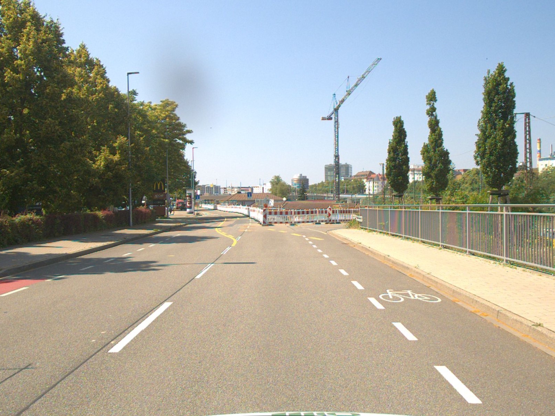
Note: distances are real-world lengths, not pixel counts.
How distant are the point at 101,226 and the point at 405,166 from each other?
1764 centimetres

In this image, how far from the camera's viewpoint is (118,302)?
9111 mm

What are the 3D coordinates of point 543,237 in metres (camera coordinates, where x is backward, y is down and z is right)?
(-11.09, 0.56, 5.29)

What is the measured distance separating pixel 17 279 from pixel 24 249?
7.26m

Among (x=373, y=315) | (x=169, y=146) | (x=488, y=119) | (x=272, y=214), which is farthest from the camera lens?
(x=169, y=146)

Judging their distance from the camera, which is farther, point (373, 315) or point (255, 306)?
point (255, 306)

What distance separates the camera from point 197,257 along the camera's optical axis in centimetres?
1709

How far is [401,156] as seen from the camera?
3190 cm

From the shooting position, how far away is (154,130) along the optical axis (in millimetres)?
56044

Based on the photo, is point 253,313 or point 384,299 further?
point 384,299

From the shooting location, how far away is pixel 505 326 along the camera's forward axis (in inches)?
286

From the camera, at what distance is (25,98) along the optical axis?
2510 centimetres

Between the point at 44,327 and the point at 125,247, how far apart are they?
49.0 ft

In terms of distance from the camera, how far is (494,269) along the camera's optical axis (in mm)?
11615

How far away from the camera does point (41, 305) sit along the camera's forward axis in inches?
358

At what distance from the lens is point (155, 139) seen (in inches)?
2272

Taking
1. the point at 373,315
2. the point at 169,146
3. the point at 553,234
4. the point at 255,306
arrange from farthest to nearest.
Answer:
1. the point at 169,146
2. the point at 553,234
3. the point at 255,306
4. the point at 373,315

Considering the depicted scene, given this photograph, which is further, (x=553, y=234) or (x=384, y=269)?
(x=384, y=269)

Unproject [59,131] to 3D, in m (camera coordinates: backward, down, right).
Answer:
(-24.62, -3.19, -9.53)

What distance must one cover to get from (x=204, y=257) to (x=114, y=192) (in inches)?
828

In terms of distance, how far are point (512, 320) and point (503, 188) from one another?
1332 cm

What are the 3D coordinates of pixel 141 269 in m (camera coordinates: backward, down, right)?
(-13.98, 1.47, -3.38)

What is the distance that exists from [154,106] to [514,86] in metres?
57.3
